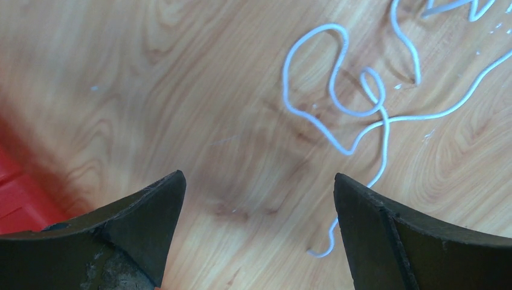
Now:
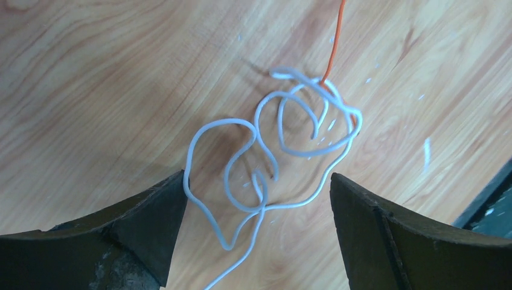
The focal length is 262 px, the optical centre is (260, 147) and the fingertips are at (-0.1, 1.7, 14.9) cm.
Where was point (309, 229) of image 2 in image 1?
[474, 150]
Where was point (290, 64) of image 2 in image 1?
out of view
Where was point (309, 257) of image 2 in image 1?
[474, 187]
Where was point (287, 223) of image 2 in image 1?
[445, 139]
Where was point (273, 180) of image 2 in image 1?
[415, 83]
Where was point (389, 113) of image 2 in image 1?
out of view
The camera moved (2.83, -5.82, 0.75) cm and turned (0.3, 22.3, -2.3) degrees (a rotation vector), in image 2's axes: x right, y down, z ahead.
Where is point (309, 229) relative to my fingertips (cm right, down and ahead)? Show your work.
In image 1: (474, 150)
Lens distortion: small
With the camera's turn undone = (474, 150) rotated by (-0.3, -22.3, 2.3) degrees = (340, 156)
Parallax in y = 156 − 229 = -73 px
Pixels from centre = 156 − 147 = 9 px
Depth = (focal length × move down − pixels from centre × move ahead) / parallax = (262 × (-5.82) − 9 × 0.75) / (-73) = (-1524.84 − 6.75) / (-73) = -1531.59 / (-73) = 21.0 cm
Right of the camera = (x − centre x) × depth / focal length = (309 − 260) × 21.0 / 262 = 3.9 cm
Down from the camera = (y − centre y) × depth / focal length = (229 − 147) × 21.0 / 262 = 6.6 cm
From the fingertips = (right, down, depth) − fingertips = (3.9, 6.6, 21.0) − (-0.1, 1.7, 14.9) = (4.0, 4.9, 6.1) cm
Between the fingers? no
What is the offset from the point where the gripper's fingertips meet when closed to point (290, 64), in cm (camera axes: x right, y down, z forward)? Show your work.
In image 1: out of view, so can't triangulate
Estimated depth ≈ 15.1 cm
Right of the camera = (x − centre x) × depth / focal length = (290 − 260) × 15.1 / 262 = 1.7 cm
Down from the camera = (y − centre y) × depth / focal length = (64 − 147) × 15.1 / 262 = -4.8 cm
From the fingertips = (right, down, depth) − fingertips = (1.7, -4.8, 15.1) − (-0.1, 1.7, 14.9) = (1.8, -6.5, 0.2) cm
Between the fingers? no
